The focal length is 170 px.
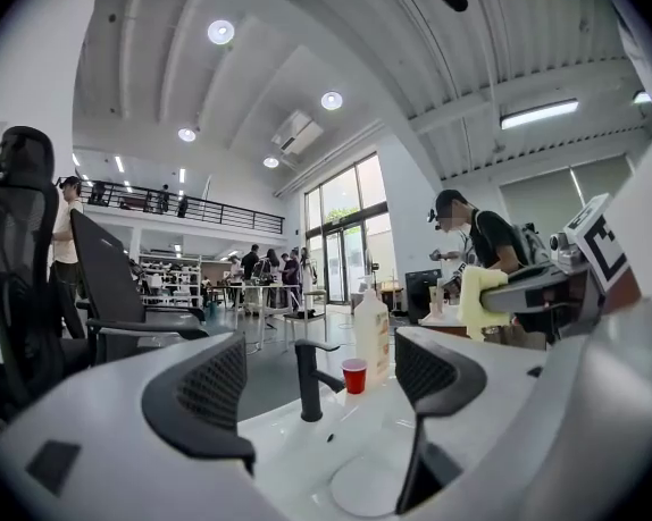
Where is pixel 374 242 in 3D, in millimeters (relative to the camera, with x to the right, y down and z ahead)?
(1331, -495, 4614)

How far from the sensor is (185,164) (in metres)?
4.181

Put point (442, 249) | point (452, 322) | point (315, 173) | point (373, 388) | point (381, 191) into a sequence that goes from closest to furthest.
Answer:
1. point (373, 388)
2. point (452, 322)
3. point (442, 249)
4. point (381, 191)
5. point (315, 173)

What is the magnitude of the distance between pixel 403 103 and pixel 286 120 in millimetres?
3846

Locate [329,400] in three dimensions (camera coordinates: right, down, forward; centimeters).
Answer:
(1.2, 34.5, 36.1)

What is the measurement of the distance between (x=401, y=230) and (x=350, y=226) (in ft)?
5.908

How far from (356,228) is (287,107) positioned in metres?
4.156

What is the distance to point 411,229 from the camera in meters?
3.579

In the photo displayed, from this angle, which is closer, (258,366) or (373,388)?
(373,388)

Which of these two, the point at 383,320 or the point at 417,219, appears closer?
the point at 383,320

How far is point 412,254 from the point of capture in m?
3.554

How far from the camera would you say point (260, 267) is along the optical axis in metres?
2.364

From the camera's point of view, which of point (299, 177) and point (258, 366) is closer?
point (258, 366)

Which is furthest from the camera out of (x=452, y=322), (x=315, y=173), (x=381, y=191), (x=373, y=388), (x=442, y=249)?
(x=315, y=173)

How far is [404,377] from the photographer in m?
0.075

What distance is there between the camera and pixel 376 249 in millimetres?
4545

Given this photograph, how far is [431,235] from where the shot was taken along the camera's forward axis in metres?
3.288

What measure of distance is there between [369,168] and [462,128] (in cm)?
327.3

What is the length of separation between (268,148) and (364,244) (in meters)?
4.840

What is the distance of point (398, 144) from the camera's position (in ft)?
12.152

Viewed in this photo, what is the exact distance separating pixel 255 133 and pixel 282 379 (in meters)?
6.463

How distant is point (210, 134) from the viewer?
4.218 m

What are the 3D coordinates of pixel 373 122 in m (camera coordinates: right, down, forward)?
(1.280, -3.644, 3.656)
